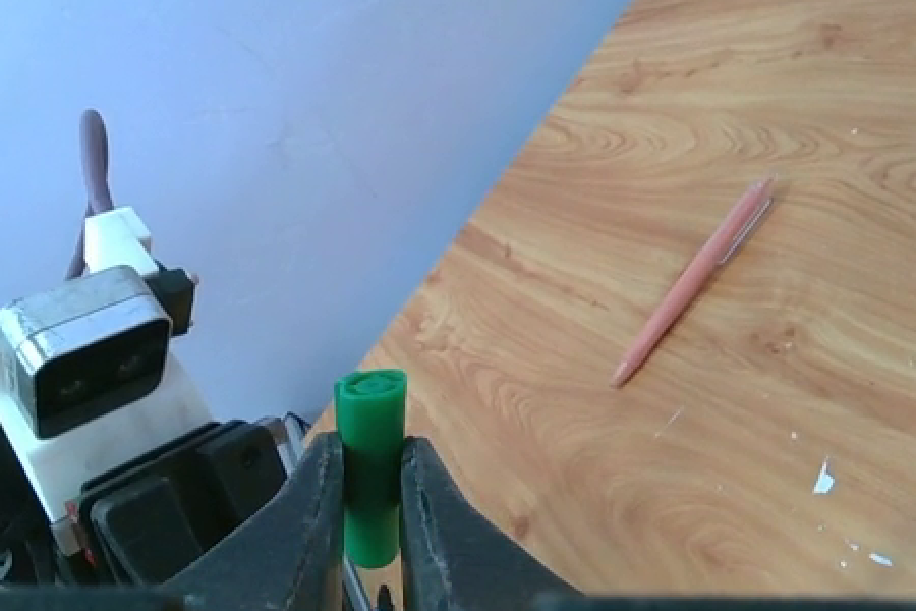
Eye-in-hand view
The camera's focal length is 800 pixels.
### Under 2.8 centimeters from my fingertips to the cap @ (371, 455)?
Yep.

